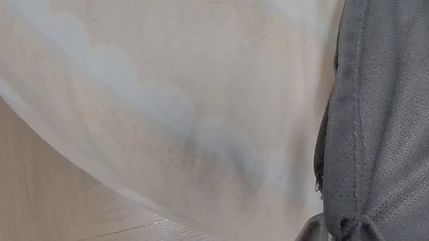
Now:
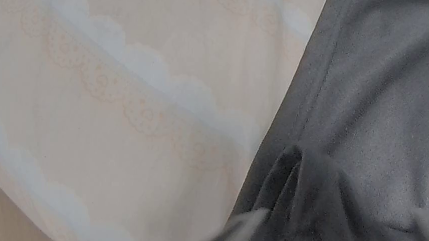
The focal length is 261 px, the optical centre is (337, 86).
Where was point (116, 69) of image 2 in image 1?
out of view
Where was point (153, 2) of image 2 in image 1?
out of view
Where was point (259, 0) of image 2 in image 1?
out of view
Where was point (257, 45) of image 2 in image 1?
out of view
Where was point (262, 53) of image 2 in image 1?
out of view
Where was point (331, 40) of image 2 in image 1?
out of view
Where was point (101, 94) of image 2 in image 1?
out of view
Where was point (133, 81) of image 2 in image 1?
out of view
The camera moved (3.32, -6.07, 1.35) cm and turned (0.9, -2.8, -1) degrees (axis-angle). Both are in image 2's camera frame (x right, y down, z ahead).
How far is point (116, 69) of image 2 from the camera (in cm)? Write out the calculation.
Match in image 1: out of view, so can't triangulate
Estimated depth ≈ 10.1 cm
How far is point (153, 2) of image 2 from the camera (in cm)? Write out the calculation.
Match in image 1: out of view, so can't triangulate
Estimated depth ≈ 11.8 cm
